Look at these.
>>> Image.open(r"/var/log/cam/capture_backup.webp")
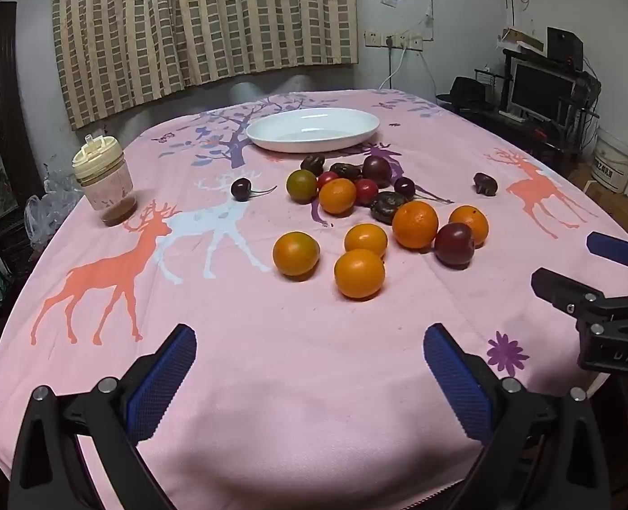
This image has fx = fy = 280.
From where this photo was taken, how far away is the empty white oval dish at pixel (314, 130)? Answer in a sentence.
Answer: The camera sees the empty white oval dish at pixel (314, 130) at a depth of 20.9 in.
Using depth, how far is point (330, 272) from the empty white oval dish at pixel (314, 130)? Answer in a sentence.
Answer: Going straight from point (330, 272) to the empty white oval dish at pixel (314, 130) covers 15.8 in.
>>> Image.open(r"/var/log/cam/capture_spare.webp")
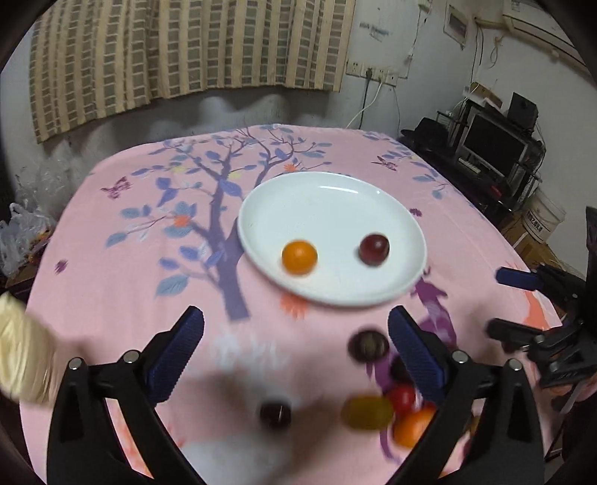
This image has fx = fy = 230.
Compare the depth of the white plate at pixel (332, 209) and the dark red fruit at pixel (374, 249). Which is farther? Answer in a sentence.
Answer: Depth comparison of the white plate at pixel (332, 209) and the dark red fruit at pixel (374, 249): the farther is the white plate.
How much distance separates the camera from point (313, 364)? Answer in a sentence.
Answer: The depth at point (313, 364) is 7.6 in.
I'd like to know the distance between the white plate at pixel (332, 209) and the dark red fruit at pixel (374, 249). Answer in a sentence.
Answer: From the white plate at pixel (332, 209) to the dark red fruit at pixel (374, 249) it is 4.5 in.
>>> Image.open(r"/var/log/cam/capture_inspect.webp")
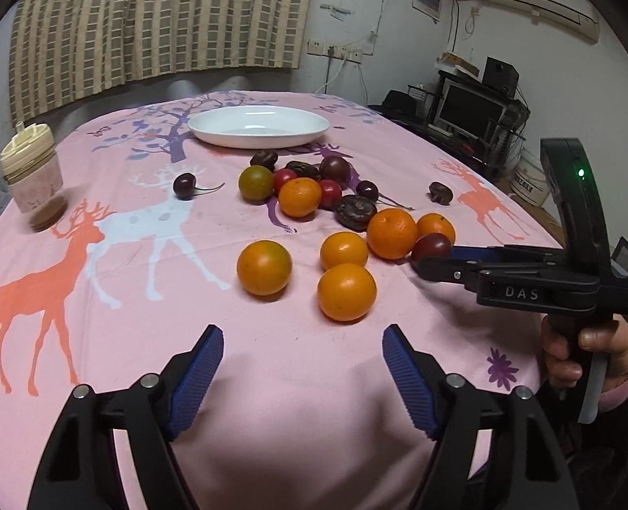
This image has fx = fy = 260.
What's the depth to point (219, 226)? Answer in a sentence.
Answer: The range from the camera to point (219, 226) is 8.9 in.
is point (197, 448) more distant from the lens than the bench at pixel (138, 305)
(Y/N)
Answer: N.
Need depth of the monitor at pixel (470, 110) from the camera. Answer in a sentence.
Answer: The estimated depth of the monitor at pixel (470, 110) from the camera is 46.3 in.
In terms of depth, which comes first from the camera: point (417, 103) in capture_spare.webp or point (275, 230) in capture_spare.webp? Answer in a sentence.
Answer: Of point (417, 103) in capture_spare.webp and point (275, 230) in capture_spare.webp, nearest the camera position is point (275, 230) in capture_spare.webp.
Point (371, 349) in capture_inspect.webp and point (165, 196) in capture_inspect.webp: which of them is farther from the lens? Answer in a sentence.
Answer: Of the pair point (371, 349) in capture_inspect.webp and point (165, 196) in capture_inspect.webp, the one farther out is point (165, 196) in capture_inspect.webp.
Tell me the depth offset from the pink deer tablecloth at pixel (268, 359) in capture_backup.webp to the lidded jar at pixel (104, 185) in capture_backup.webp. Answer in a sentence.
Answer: From the viewpoint, the lidded jar at pixel (104, 185) in capture_backup.webp is farther than the pink deer tablecloth at pixel (268, 359) in capture_backup.webp by approximately 4.4 in.
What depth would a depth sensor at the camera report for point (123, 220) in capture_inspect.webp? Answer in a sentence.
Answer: Looking through the camera, point (123, 220) in capture_inspect.webp is about 8.3 in away.
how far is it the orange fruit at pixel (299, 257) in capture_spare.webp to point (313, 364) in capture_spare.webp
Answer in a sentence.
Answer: The orange fruit at pixel (299, 257) in capture_spare.webp and point (313, 364) in capture_spare.webp are 4.2 in apart.
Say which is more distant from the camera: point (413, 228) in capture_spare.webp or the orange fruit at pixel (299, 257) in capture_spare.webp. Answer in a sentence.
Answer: Of point (413, 228) in capture_spare.webp and the orange fruit at pixel (299, 257) in capture_spare.webp, the one farther from the camera is point (413, 228) in capture_spare.webp.
